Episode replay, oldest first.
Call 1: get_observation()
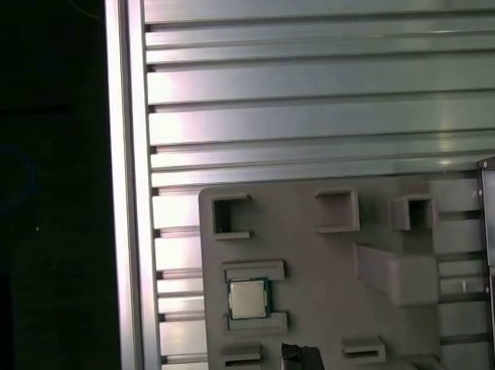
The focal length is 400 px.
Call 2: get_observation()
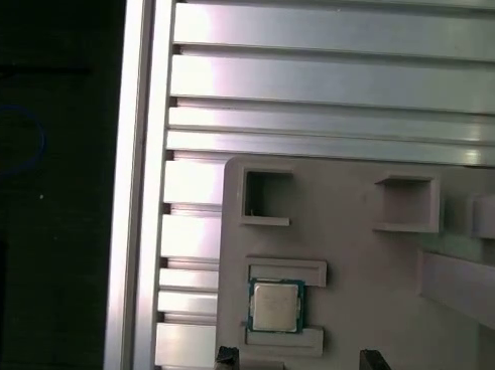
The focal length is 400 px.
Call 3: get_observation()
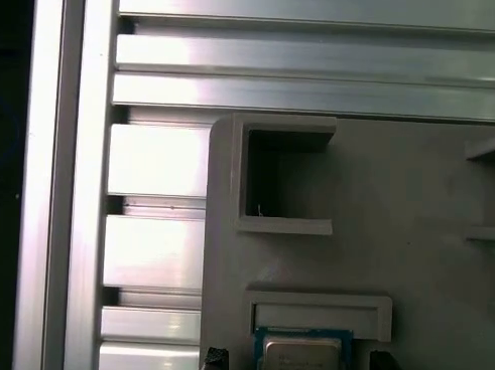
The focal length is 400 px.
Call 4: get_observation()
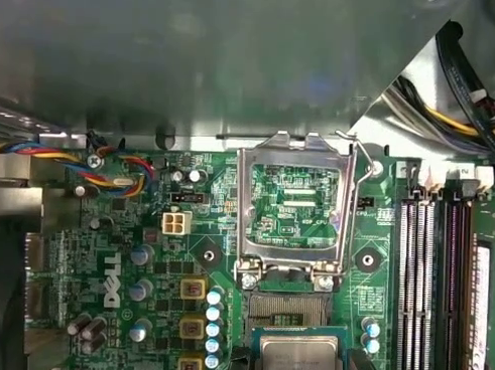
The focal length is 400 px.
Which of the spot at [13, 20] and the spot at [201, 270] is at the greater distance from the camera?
the spot at [201, 270]
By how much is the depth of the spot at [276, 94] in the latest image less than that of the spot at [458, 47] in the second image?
0.171 metres
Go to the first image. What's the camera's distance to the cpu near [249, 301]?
0.355 metres
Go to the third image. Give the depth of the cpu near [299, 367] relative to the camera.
0.147 metres
